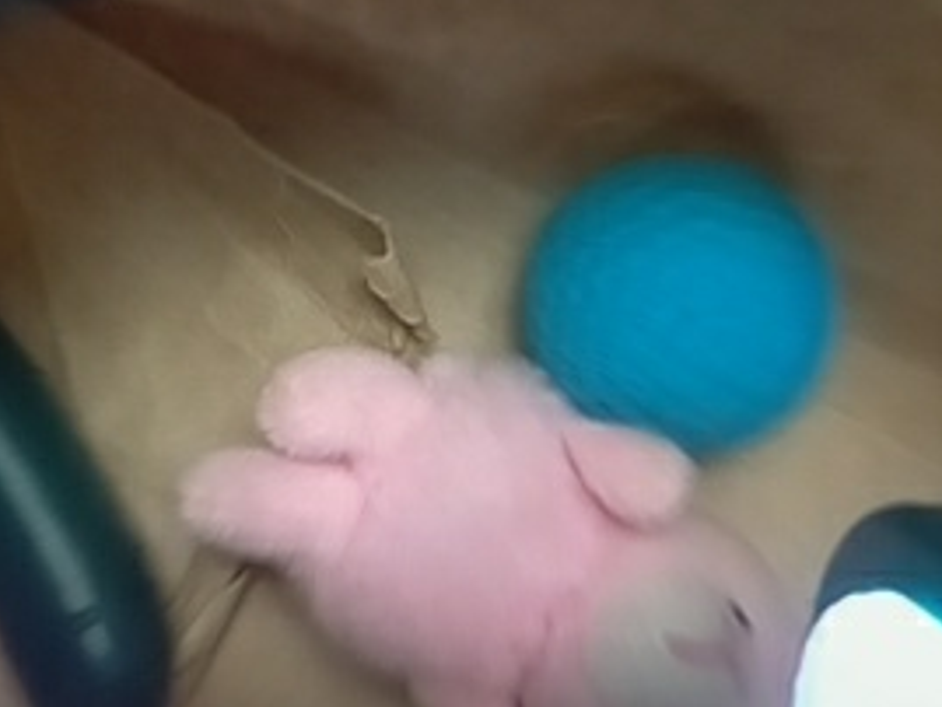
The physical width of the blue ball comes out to 3.9 centimetres.
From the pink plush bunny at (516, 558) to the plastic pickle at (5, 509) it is 6.6 centimetres.
